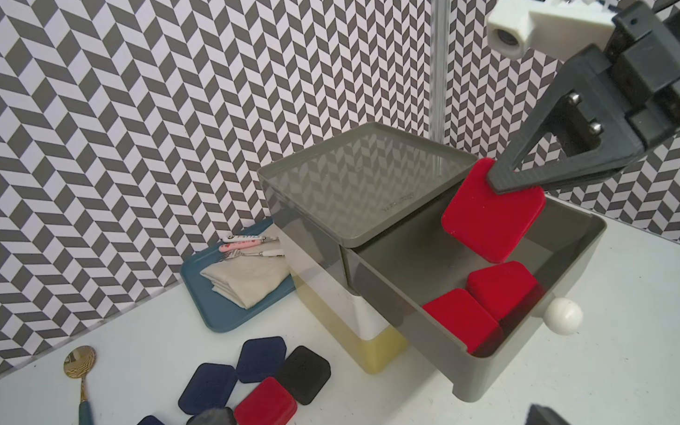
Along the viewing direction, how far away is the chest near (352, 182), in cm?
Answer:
36.5
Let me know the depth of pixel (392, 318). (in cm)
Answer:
27.1
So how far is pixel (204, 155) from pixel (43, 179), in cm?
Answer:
20.7
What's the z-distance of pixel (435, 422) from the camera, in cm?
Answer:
33.8
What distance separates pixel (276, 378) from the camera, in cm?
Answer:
39.8
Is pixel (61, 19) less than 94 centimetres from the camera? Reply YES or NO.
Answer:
YES
